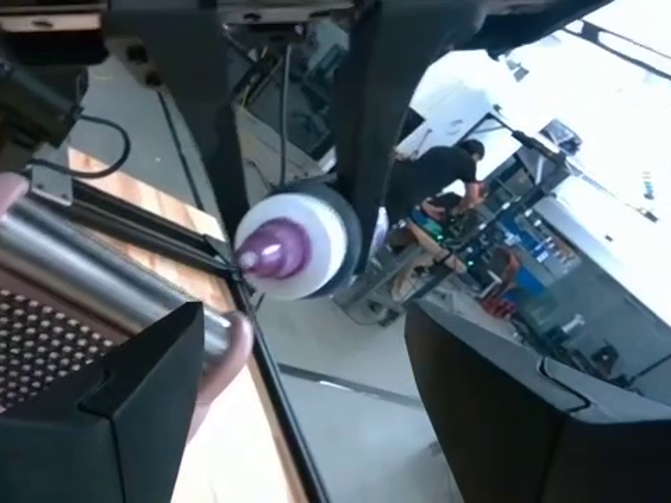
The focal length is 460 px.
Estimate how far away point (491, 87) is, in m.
4.058
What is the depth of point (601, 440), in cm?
5.2
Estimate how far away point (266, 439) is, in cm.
54.9
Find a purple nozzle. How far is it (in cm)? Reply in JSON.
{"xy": [273, 252], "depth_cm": 10.6}
